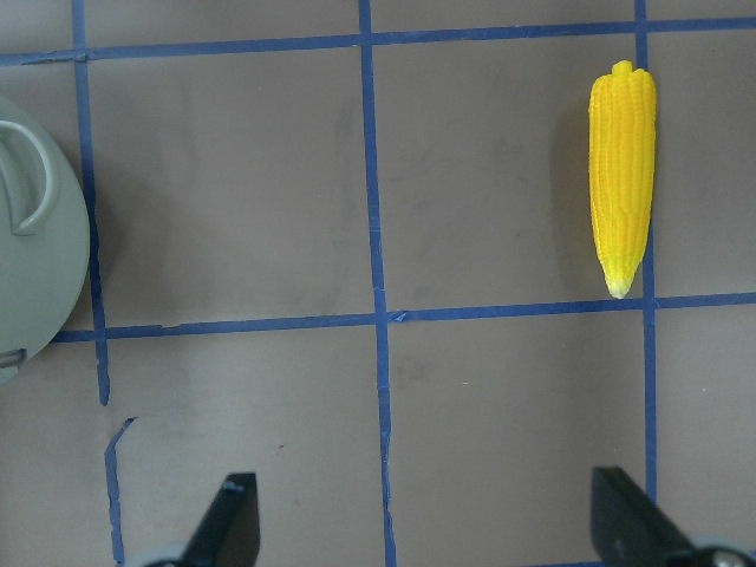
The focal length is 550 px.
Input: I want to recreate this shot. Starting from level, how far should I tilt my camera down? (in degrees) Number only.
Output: 86
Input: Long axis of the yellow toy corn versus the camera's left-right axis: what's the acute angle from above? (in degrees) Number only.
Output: 89
